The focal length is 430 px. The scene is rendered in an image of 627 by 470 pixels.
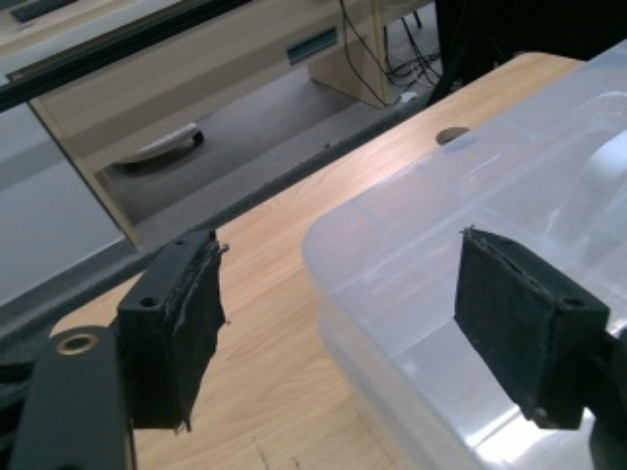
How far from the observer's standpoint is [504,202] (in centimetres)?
22.6

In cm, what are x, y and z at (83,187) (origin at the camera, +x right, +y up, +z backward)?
(-72.5, 15.1, -130.2)

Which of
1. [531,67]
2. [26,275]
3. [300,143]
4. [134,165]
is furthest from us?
[134,165]

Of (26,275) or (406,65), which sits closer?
(26,275)

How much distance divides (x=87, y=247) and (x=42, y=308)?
0.254 meters

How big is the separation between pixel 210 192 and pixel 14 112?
2.307ft

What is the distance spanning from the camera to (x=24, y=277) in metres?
1.336

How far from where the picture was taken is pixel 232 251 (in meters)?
0.502

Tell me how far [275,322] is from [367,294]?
233 mm

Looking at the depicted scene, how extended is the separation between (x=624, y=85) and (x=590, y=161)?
6.04 inches

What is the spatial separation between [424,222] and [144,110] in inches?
51.69

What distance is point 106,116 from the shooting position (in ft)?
4.178

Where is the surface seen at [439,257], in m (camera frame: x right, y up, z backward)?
(0.060, -0.011, -0.208)

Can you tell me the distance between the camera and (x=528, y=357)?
78 mm

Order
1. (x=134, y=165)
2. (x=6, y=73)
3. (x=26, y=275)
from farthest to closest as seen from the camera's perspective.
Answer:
1. (x=134, y=165)
2. (x=26, y=275)
3. (x=6, y=73)

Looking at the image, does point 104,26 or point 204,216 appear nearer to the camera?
point 104,26

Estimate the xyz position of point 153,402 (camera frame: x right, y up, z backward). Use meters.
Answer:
(-0.028, -0.029, -0.072)

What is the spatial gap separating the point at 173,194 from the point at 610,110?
5.377 ft

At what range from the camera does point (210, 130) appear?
203.3 centimetres

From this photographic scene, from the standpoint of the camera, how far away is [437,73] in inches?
72.45

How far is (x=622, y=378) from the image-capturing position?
0.208 ft

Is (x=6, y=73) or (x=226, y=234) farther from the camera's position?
(x=6, y=73)

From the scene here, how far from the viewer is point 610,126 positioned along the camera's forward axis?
9.93 inches
